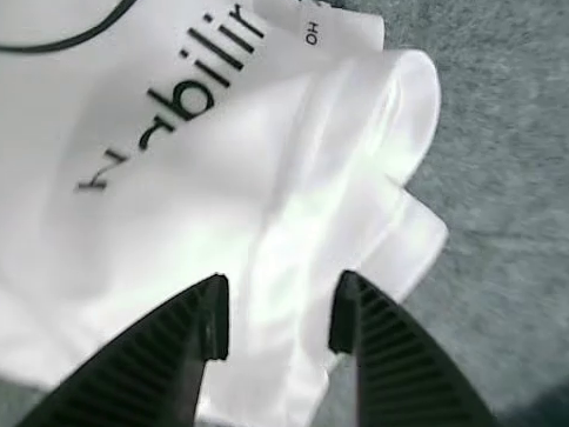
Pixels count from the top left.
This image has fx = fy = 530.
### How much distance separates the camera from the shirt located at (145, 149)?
Approximately 139 mm.

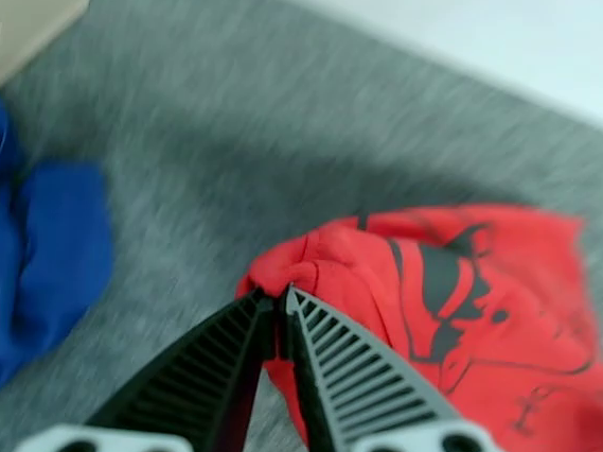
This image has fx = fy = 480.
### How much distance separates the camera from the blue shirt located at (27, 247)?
Approximately 291 mm.

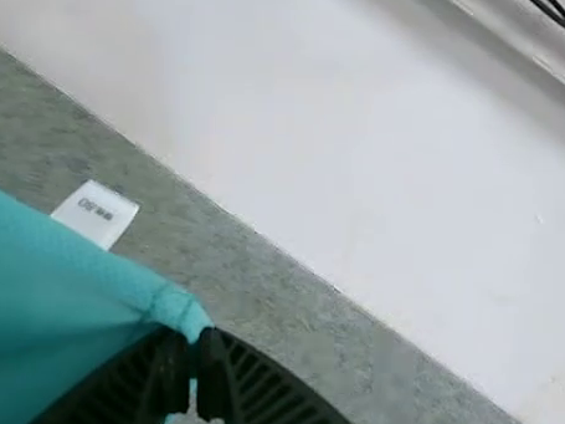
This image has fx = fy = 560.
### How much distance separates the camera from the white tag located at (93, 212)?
Approximately 425 mm.

